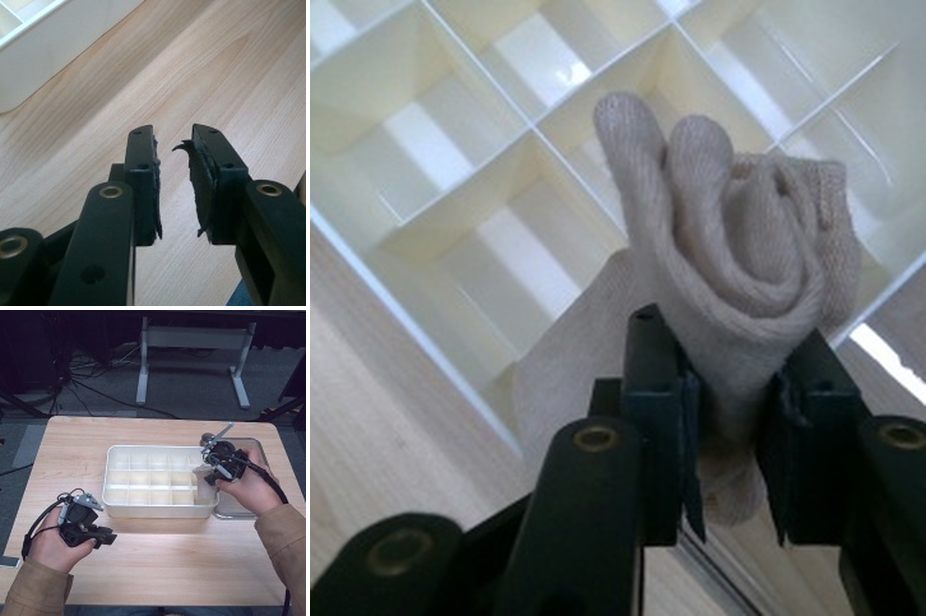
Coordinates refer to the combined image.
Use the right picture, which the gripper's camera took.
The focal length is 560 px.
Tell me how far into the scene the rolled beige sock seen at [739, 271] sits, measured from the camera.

8.0 cm

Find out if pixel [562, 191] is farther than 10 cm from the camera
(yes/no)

yes

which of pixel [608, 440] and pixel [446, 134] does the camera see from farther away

pixel [446, 134]

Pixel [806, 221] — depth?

8.5 cm

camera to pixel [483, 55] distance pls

24.2 cm

